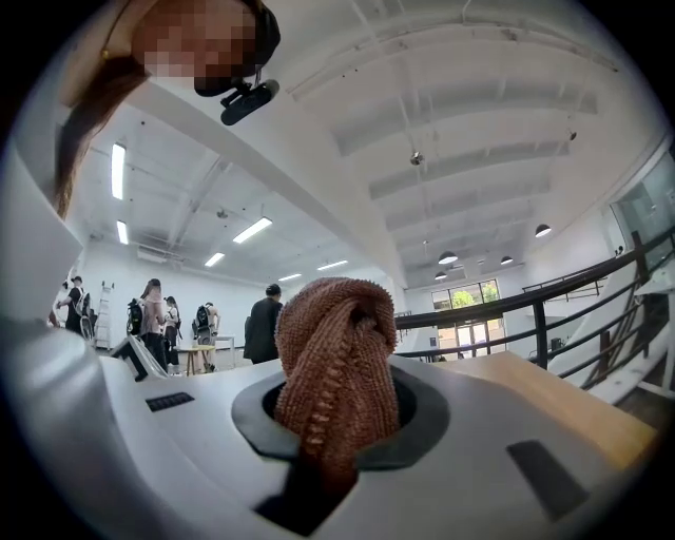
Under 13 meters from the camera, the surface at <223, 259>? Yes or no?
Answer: Yes.
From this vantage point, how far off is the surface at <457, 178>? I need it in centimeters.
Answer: It's about 295.5 centimeters away.
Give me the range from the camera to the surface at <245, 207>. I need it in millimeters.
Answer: Close to 3414 millimeters.
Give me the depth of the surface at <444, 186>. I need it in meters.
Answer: It's about 3.233 meters away.
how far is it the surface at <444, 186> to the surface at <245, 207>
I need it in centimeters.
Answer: About 490.9 centimeters apart.
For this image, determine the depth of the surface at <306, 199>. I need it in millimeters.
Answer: Somewhere near 1507 millimeters.
